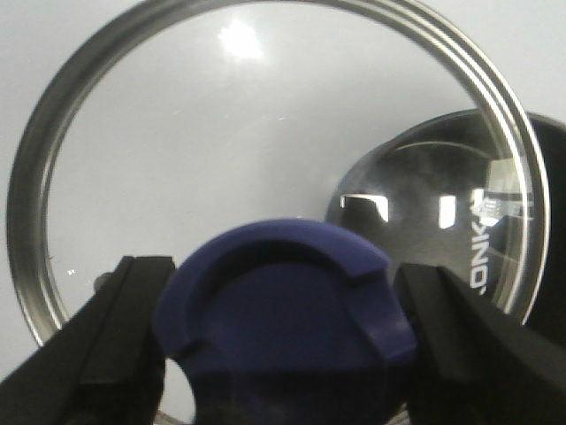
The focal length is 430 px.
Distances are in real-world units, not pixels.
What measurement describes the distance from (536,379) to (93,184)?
0.954ft

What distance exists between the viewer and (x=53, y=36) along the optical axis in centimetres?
29.6

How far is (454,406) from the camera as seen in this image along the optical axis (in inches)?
3.17

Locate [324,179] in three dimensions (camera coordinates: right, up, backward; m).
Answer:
(0.028, 0.010, -0.302)

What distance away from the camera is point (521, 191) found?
0.589 ft

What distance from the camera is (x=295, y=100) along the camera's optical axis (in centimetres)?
29.9

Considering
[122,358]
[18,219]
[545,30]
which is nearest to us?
[122,358]

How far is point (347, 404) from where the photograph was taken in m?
0.09

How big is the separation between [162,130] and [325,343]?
9.52 inches

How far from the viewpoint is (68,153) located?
301 mm

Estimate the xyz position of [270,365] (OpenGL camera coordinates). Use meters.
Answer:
(-0.003, -0.035, -0.089)

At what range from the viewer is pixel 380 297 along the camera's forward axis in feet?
0.30

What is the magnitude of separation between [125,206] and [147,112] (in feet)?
0.22

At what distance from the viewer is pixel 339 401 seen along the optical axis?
0.288ft

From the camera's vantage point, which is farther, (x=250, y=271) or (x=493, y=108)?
(x=493, y=108)

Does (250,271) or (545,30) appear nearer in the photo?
(250,271)

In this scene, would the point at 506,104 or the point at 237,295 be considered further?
the point at 506,104

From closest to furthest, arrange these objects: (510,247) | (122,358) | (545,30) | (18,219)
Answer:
(122,358) → (18,219) → (510,247) → (545,30)

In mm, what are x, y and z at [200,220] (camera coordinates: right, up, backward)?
(-58, -19, -304)

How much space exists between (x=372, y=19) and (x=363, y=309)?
0.394 feet

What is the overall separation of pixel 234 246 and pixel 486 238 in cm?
15.7

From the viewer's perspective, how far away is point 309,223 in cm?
9.2
